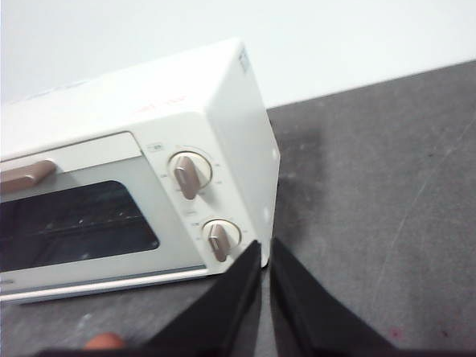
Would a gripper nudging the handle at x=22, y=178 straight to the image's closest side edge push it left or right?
left
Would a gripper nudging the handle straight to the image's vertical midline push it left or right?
right
